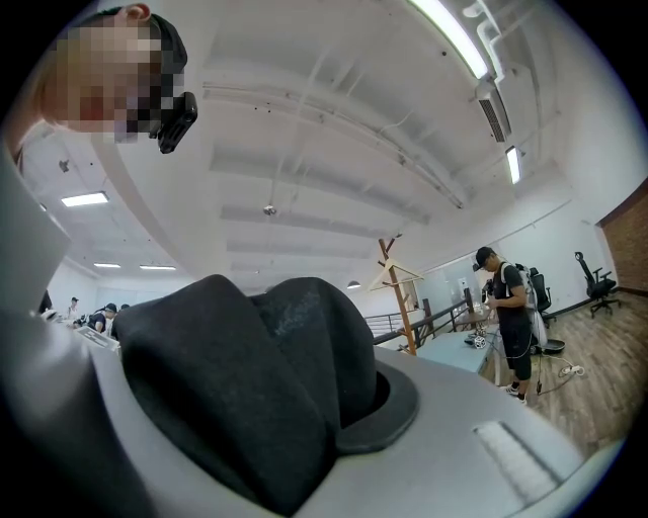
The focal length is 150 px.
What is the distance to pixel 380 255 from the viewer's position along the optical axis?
5.94 meters

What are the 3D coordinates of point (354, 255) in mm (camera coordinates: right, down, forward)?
(1267, -271, 6140)

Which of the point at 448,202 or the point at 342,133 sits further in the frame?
the point at 448,202

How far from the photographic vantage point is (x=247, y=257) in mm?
4688

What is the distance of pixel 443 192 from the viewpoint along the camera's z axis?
9.241 feet

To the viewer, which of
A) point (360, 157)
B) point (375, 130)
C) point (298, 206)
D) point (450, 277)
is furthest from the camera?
point (450, 277)

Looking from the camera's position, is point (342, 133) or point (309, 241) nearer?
point (342, 133)

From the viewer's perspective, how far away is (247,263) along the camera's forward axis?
16.524 ft

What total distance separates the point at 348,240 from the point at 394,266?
14.119 ft

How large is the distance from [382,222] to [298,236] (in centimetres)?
250.8

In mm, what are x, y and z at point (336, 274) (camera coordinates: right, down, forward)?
(663, 646, 7798)

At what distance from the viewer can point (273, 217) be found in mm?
3446

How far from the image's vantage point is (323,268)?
21.970ft

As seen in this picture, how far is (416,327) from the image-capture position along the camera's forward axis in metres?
1.75

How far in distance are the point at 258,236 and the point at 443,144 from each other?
4.61m

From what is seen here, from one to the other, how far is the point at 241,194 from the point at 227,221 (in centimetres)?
96.2

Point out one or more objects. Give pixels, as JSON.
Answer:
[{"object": "dark cloth", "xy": [233, 374]}]

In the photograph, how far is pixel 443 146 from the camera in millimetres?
1812
